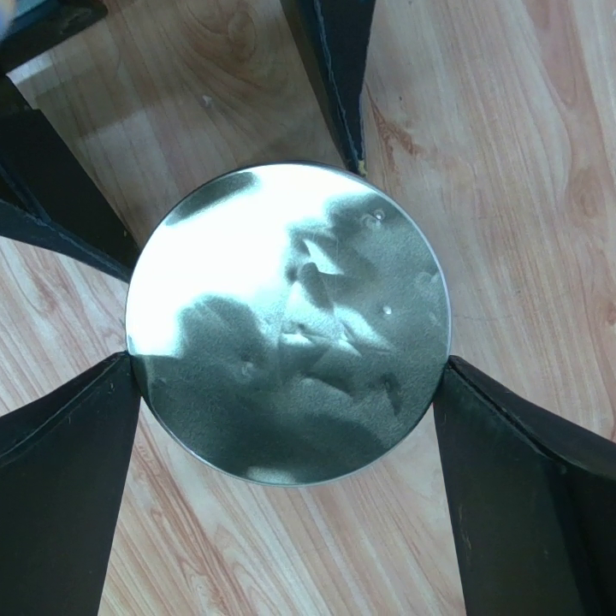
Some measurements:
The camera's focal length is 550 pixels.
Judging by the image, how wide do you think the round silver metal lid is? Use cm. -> 7.8 cm
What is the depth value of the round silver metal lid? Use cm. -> 13.2 cm
